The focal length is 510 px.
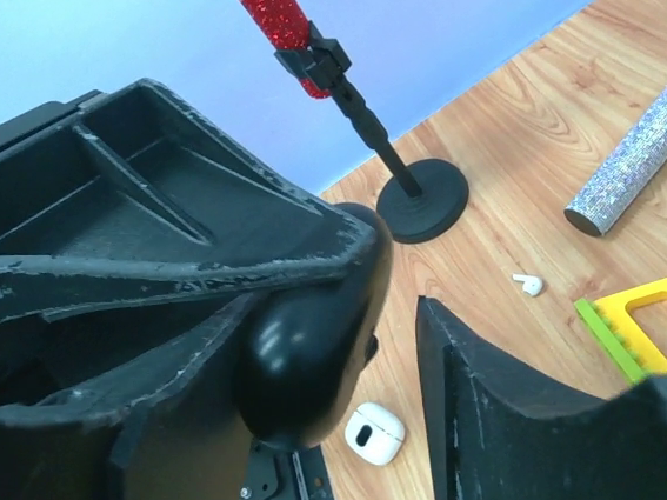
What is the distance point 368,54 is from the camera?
63.8 cm

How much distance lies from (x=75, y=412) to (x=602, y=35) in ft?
2.151

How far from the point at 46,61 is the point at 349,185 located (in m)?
0.368

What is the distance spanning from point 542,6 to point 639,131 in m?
0.311

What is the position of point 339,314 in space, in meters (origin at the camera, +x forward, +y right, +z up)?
(0.110, 0.001, -0.014)

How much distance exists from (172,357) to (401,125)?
0.664 meters

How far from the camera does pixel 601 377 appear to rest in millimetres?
380

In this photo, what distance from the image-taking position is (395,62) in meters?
0.654

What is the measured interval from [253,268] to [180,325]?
56 millimetres

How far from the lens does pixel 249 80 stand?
625mm

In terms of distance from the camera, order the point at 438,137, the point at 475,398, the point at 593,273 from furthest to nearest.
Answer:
1. the point at 438,137
2. the point at 593,273
3. the point at 475,398

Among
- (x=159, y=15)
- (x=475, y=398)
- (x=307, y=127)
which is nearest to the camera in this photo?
(x=475, y=398)

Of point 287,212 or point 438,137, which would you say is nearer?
point 287,212

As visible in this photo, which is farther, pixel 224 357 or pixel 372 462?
pixel 372 462

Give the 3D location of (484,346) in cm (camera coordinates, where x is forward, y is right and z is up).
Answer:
(10.0, 3.0, -1.9)

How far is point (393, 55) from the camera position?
0.647 meters

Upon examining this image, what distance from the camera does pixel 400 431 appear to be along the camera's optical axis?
0.436m

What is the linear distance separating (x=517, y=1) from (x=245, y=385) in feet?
2.234

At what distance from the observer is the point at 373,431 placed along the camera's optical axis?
0.437m

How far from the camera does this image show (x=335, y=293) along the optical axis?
11.2cm

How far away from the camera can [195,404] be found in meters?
0.086

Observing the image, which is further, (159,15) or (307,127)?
(307,127)

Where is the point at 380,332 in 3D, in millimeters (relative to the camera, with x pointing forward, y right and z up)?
(517, 49, -84)
